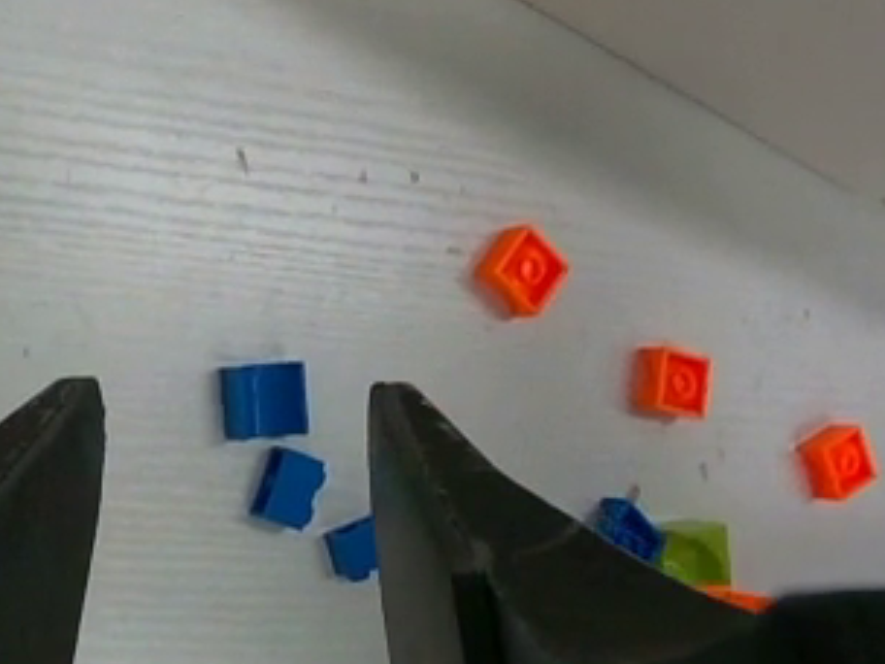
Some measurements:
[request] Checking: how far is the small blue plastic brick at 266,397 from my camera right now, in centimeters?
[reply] 24.2cm
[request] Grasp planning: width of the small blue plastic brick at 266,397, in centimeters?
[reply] 1.8cm
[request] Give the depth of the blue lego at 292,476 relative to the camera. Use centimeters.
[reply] 24.2cm
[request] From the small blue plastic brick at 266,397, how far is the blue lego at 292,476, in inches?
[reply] 0.7in
